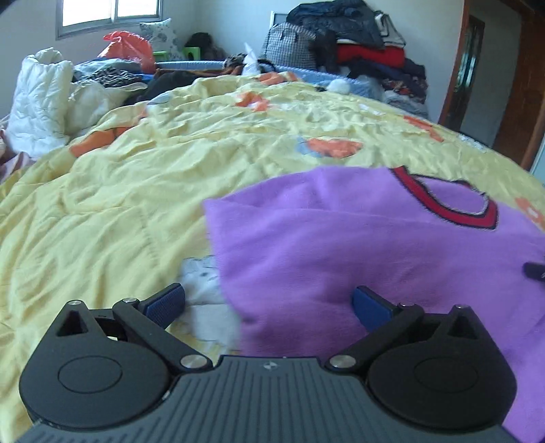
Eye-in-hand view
[INFO] point (462, 172) distance from lens (millimeters): 331
[INFO] red bag in frame: yes
[INFO] shallower of the yellow flowered bedspread at (136, 177) and point (248, 30): yellow flowered bedspread at (136, 177)
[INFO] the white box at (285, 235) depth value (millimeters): no white box in this image
[INFO] Euclidean point (172, 23)–point (441, 102) (millimeters): 2643
